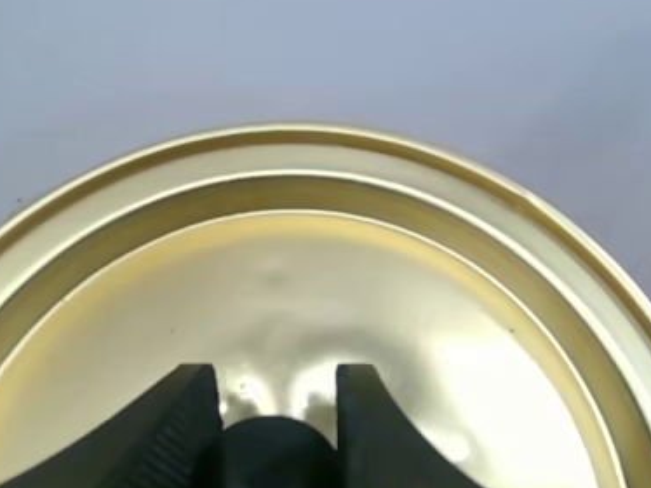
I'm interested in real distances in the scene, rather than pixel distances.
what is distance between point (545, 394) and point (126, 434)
approximately 9.0 cm

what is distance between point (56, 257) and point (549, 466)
approximately 11.2 cm

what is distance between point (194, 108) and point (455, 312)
approximately 9.4 cm

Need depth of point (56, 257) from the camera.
approximately 14.7 cm

